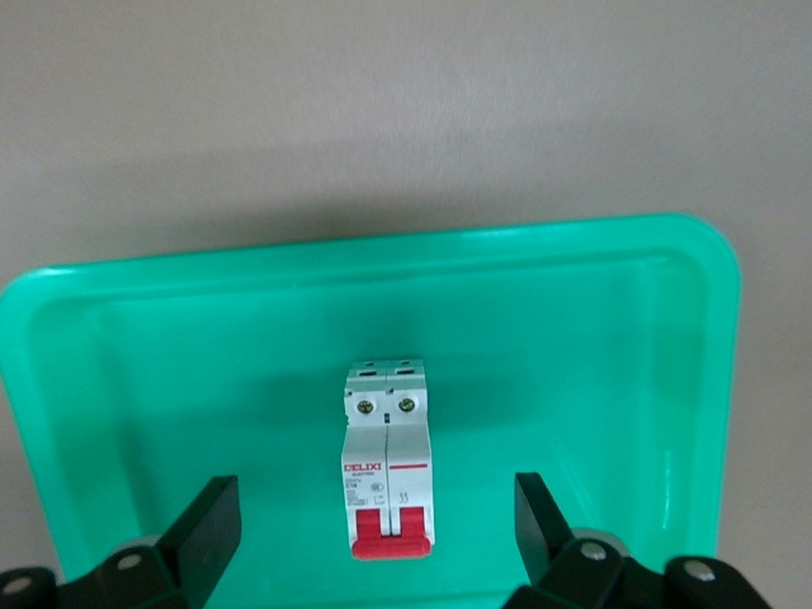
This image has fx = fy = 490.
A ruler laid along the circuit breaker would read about 9 cm.
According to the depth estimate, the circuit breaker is 19 cm from the camera.
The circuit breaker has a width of 3 cm.
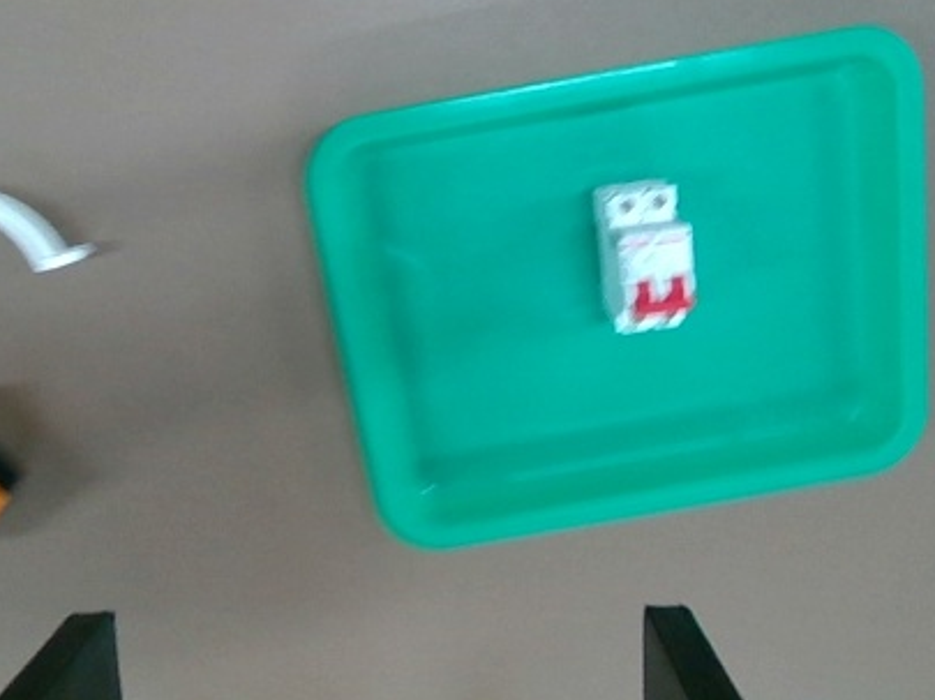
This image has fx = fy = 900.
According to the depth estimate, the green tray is 52 cm from the camera.
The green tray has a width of 33 cm.
